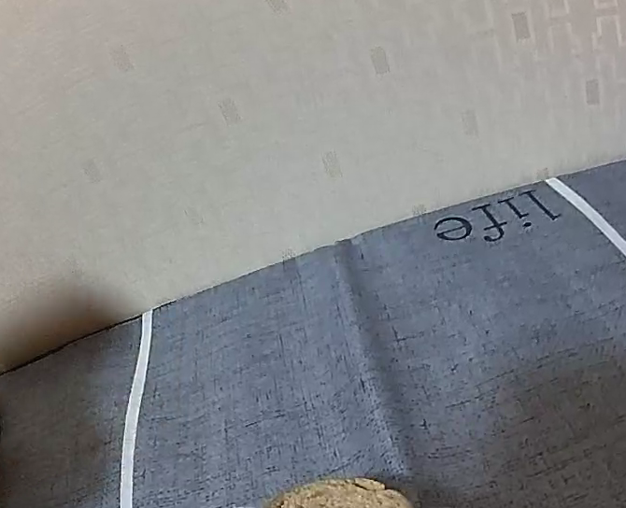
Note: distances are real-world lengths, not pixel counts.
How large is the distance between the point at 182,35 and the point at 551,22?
15.2cm

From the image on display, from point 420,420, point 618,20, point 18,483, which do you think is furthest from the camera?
point 618,20

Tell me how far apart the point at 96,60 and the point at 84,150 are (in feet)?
0.129

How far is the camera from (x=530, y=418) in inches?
5.88

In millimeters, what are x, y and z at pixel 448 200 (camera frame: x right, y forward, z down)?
(61, 258, -26)

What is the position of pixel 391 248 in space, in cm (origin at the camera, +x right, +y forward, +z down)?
(3.3, 24.2, -0.2)

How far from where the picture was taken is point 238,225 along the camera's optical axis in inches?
9.95

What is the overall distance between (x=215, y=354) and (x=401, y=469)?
0.099 metres

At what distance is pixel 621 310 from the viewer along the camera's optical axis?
0.172 m

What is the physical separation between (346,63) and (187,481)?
0.167m

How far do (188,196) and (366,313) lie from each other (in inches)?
3.66

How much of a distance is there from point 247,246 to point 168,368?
6.6 centimetres

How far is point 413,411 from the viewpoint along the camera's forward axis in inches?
6.50

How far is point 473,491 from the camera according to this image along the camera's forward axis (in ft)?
0.447

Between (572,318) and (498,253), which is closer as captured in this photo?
(572,318)

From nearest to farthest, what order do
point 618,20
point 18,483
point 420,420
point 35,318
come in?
point 420,420
point 18,483
point 618,20
point 35,318

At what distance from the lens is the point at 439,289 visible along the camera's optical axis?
0.689 feet

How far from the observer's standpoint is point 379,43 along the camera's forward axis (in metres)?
0.221

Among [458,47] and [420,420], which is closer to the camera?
[420,420]

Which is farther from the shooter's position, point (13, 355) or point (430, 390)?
point (13, 355)

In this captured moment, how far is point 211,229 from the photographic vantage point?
0.826ft

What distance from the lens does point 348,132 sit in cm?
23.8

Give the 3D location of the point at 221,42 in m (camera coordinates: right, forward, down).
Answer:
(-0.036, 0.213, -0.084)
